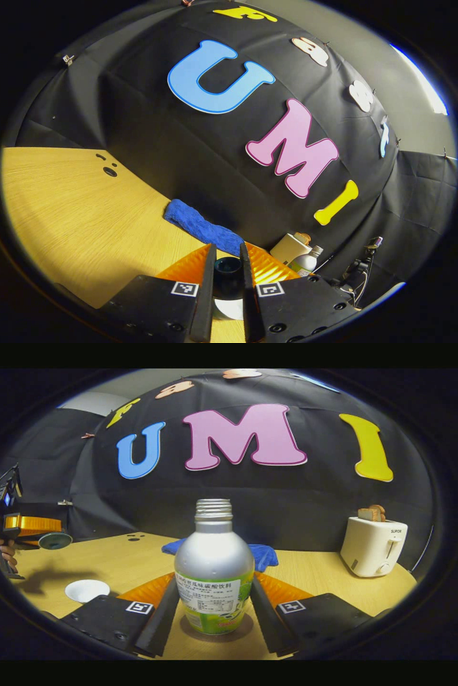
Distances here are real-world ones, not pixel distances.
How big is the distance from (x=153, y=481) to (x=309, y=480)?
22.62 inches

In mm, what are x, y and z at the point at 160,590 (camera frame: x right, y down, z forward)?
(-55, 71, 93)

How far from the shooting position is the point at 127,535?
1.981ft

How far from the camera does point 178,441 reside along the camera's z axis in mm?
438

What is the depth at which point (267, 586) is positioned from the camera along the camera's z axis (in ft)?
0.35

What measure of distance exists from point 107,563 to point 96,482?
522mm

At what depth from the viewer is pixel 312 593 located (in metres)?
0.20

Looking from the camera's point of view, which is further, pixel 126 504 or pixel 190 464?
pixel 126 504

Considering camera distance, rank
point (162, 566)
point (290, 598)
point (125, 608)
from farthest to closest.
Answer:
1. point (162, 566)
2. point (290, 598)
3. point (125, 608)

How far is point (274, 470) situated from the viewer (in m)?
0.40

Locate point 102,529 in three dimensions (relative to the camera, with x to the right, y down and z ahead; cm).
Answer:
(-71.4, 7.8, 57.2)

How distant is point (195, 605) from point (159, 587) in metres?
0.04

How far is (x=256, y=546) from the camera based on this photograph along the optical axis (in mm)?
463

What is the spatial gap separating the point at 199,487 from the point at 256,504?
0.20 m

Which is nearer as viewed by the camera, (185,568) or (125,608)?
(125,608)

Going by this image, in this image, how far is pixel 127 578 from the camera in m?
0.23

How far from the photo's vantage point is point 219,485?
18.19 inches

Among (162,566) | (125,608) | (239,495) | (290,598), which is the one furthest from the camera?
(239,495)

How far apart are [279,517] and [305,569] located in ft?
0.67

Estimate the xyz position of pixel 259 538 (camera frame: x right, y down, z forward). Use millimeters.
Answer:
(106, 92, 486)

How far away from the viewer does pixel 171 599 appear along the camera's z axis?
8.9cm

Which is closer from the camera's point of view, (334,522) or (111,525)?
(334,522)

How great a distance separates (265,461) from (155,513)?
0.50 meters
